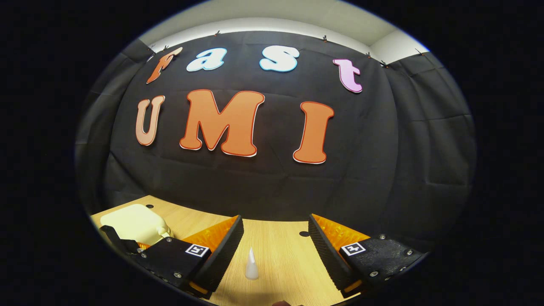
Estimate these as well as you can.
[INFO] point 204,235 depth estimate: 9 centimetres
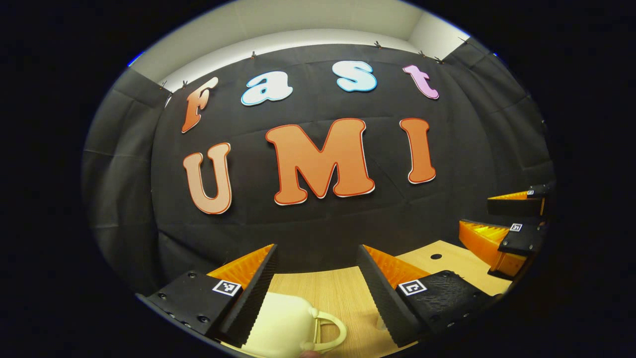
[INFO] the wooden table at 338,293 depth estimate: 46 centimetres
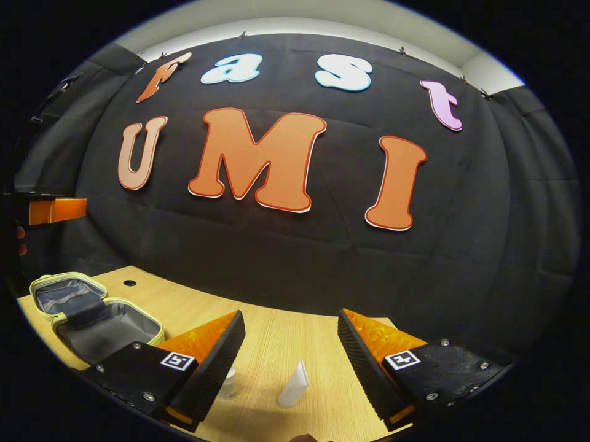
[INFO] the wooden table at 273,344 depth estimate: 43 centimetres
